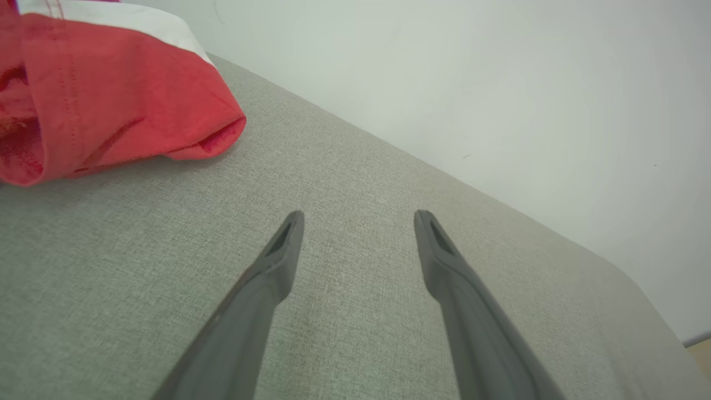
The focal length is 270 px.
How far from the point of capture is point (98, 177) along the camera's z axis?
18.2 cm

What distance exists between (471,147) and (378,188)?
402 mm

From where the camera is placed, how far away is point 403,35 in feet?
1.642

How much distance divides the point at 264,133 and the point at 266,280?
257 mm

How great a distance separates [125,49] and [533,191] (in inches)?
30.31

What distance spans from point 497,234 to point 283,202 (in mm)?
299

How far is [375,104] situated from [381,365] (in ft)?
1.725

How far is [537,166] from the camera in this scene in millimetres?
622

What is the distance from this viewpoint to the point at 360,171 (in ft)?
1.066

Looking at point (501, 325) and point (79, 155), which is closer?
point (501, 325)

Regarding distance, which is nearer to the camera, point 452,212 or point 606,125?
point 452,212

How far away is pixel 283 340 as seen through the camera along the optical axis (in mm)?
167

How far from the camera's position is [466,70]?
1.719ft

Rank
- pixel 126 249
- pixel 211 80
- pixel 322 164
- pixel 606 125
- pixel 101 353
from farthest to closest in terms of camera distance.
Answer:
pixel 606 125 > pixel 322 164 > pixel 211 80 > pixel 126 249 > pixel 101 353

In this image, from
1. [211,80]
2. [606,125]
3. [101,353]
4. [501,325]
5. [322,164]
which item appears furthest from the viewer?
[606,125]

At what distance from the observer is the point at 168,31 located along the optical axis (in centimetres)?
18.2

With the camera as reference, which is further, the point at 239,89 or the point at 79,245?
the point at 239,89

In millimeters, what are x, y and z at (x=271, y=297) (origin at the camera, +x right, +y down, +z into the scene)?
(-24, 24, 77)

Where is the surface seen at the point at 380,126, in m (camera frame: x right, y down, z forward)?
(0.055, -0.197, 0.610)

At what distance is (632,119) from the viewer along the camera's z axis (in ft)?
1.754

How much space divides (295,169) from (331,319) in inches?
5.98

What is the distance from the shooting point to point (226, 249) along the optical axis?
18.8 centimetres

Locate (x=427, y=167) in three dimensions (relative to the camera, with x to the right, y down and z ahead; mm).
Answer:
(120, -76, 449)
